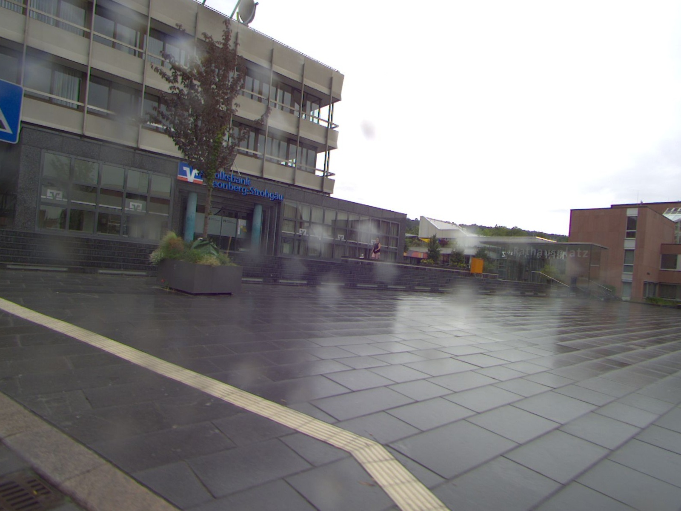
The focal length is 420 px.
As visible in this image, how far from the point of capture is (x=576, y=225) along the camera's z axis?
155ft

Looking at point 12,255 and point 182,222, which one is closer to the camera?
point 12,255

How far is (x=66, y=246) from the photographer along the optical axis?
42.0 feet

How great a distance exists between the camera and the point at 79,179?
1775 cm

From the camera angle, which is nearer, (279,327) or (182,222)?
(279,327)

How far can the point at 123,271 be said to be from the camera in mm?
12406

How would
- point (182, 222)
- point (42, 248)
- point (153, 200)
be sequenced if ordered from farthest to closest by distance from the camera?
point (153, 200) > point (182, 222) > point (42, 248)

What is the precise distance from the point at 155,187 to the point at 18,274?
9.60 m

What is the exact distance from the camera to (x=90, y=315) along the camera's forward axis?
6.76m

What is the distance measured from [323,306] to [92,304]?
17.1 ft

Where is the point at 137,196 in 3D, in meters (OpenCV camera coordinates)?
(-9.32, -2.58, 19.62)

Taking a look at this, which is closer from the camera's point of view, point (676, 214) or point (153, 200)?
point (153, 200)

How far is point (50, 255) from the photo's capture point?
468 inches

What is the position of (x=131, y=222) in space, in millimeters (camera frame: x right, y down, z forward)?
(-9581, -1471, 19538)

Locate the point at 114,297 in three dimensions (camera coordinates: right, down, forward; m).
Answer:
(-4.62, 0.82, 8.68)

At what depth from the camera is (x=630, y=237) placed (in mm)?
43128

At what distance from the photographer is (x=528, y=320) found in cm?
1308

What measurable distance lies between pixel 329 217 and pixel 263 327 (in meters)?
19.6

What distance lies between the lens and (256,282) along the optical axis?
15.3 metres

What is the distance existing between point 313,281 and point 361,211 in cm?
1219

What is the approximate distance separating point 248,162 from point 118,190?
960 centimetres

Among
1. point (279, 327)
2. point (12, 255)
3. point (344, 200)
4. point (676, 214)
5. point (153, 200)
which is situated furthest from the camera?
point (676, 214)

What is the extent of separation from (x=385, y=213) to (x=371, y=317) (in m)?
20.4
